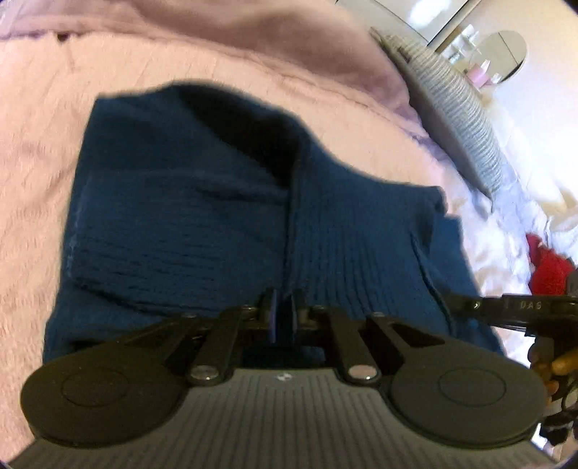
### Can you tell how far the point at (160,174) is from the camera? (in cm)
15.1 centimetres

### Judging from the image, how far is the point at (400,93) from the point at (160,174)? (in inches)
16.3 inches

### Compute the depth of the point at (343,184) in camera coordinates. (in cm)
20.8 centimetres

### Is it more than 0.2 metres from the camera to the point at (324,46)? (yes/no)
Yes

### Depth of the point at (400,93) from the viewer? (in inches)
15.1 inches

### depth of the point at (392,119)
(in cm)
40.1 centimetres

